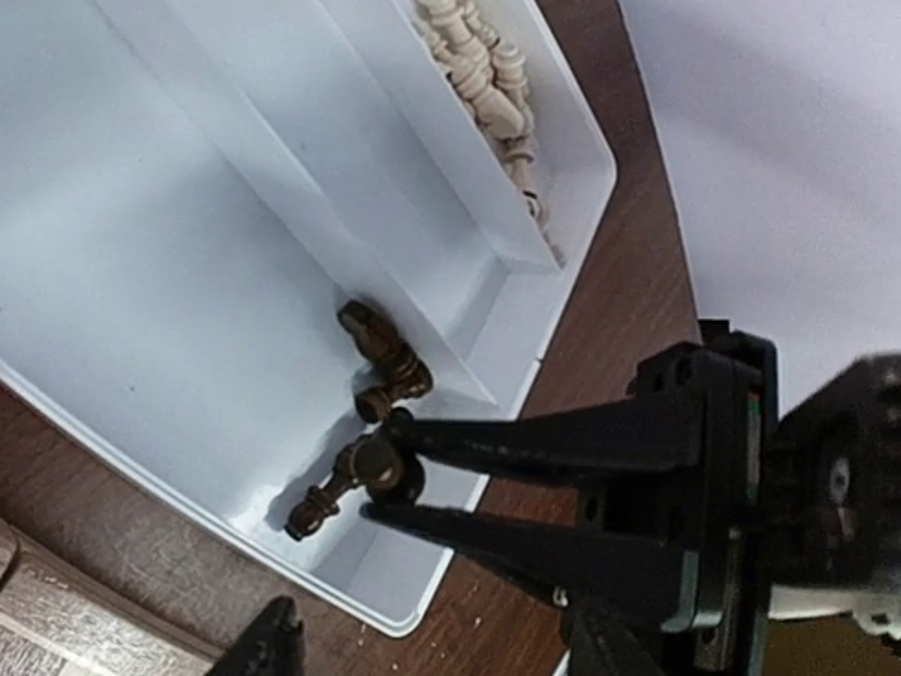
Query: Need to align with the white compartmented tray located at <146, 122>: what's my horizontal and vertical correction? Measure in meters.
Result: left 0.093 m and up 0.067 m
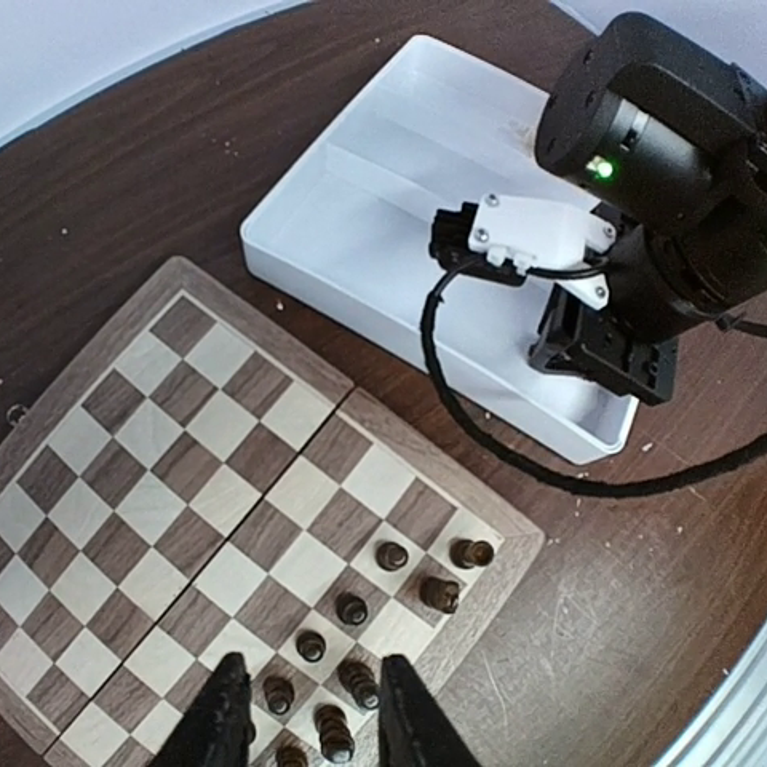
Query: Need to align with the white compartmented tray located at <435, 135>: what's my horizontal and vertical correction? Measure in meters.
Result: right 0.096 m and up 0.120 m
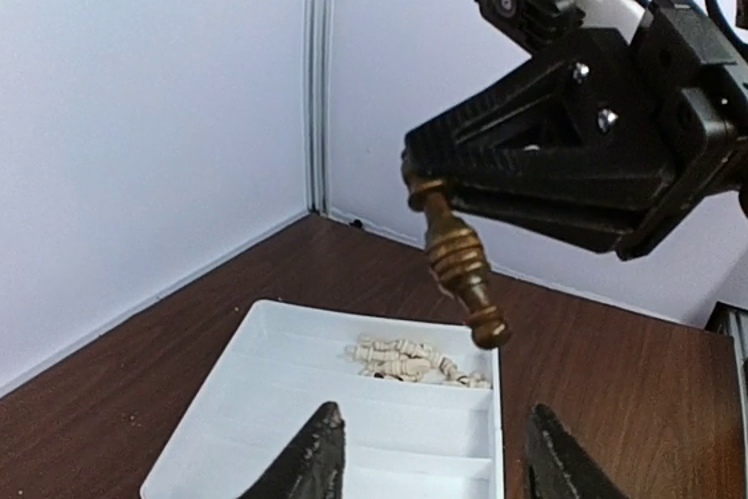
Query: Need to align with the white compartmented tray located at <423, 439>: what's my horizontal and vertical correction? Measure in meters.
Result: left 0.010 m and down 0.268 m
